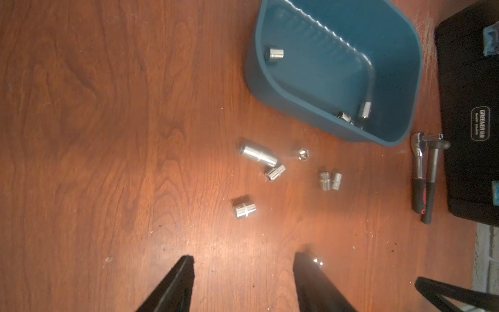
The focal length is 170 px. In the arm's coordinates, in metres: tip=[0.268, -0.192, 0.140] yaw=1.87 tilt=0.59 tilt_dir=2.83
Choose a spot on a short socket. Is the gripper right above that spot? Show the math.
Short socket: at (247, 208)
Spot straight below the gripper: (209, 201)
Gap right in the picture ~ 0.044 m
Gap up in the picture ~ -0.008 m
Picture right, in the arm's axes = (cos(yaw), sin(yaw)) = (cos(1.87), sin(1.87)) = (-0.295, 0.956)
Picture up, in the arm's axes = (-sin(yaw), cos(yaw)) = (-0.956, -0.295)
Move = gap right * picture right + gap up * picture up = 0.044 * (-0.295, 0.956) + (-0.008) * (-0.956, -0.295) = (-0.005, 0.044) m
Goal = tip + move = (0.268, -0.192) + (-0.005, 0.044) = (0.263, -0.148) m
Length of the move = sqrt((-0.005)**2 + 0.044**2) = 0.044 m
Lined up (within 0.02 m)? 0.044 >= 0.02, so no
